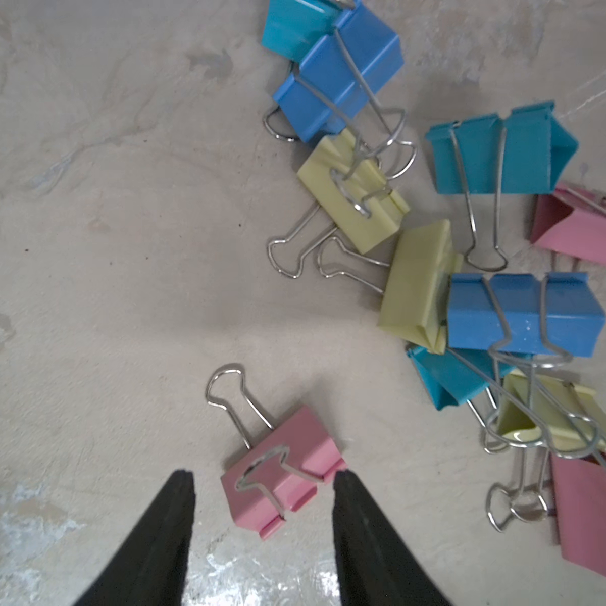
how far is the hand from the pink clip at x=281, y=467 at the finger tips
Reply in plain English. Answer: About 2.3 inches straight-line.
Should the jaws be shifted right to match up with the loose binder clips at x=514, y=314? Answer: Yes.
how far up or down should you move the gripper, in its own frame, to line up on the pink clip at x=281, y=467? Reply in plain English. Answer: Move 1.6 inches down.
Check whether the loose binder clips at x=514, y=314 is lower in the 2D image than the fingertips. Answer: No.
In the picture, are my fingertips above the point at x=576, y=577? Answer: Yes.
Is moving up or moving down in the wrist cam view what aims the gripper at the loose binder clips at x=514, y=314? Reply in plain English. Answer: Up, in the camera frame.
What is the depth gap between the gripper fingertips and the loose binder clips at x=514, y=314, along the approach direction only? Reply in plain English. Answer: 2.3 inches in the pointing direction.
